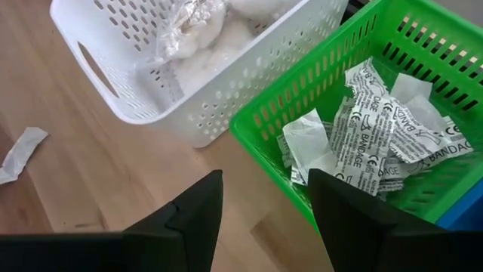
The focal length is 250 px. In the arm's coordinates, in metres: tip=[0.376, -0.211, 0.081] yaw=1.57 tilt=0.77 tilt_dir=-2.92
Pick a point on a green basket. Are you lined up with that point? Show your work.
Green basket: pixel (423, 44)
Where the gripper would land, going straight down: (277, 189)
Offset right in the image ≈ 0.104 m
Offset up in the image ≈ 0.098 m
Image right, in the arm's axes = (cos(yaw), sin(yaw)) = (cos(1.57), sin(1.57)) = (0.001, 1.000)
Image up, in the arm's axes = (-sin(yaw), cos(yaw)) = (-1.000, 0.001)
Move = offset right × image right + offset up × image up = 0.104 × (0.001, 1.000) + 0.098 × (-1.000, 0.001) = (-0.098, 0.104) m
New position = tip + move = (0.376, -0.211) + (-0.098, 0.104) = (0.278, -0.107) m
Distance to move = √((-0.098)² + 0.104²) = 0.143 m
Lined up (within 0.02 m)? 0.143 ≥ 0.02, so no
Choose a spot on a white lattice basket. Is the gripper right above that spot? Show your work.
White lattice basket: pixel (108, 26)
Where the gripper would land, going straight down: (277, 189)
Offset right in the image ≈ -0.137 m
Offset up in the image ≈ 0.142 m
Image right, in the arm's axes = (cos(yaw), sin(yaw)) = (cos(1.57), sin(1.57)) = (0.001, 1.000)
Image up, in the arm's axes = (-sin(yaw), cos(yaw)) = (-1.000, 0.001)
Move = offset right × image right + offset up × image up = -0.137 × (0.001, 1.000) + 0.142 × (-1.000, 0.001) = (-0.142, -0.137) m
New position = tip + move = (0.376, -0.211) + (-0.142, -0.137) = (0.234, -0.348) m
Distance to move = √((-0.142)² + (-0.137)²) = 0.197 m
Lined up (within 0.02 m)? 0.197 ≥ 0.02, so no
